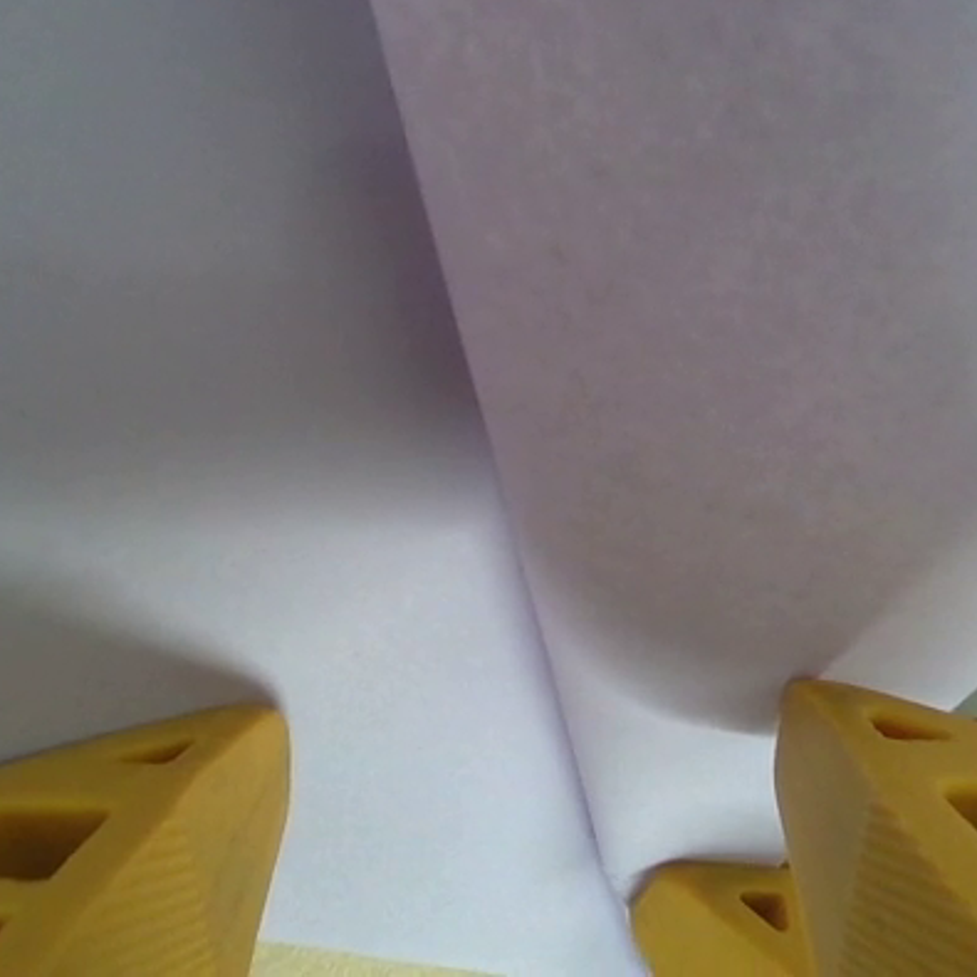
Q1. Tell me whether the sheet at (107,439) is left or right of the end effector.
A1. left

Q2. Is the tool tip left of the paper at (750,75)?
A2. Yes.

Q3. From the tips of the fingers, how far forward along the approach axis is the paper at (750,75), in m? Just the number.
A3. 0.009

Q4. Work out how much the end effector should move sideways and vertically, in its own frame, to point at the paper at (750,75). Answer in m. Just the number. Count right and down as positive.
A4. [0.018, -0.060]

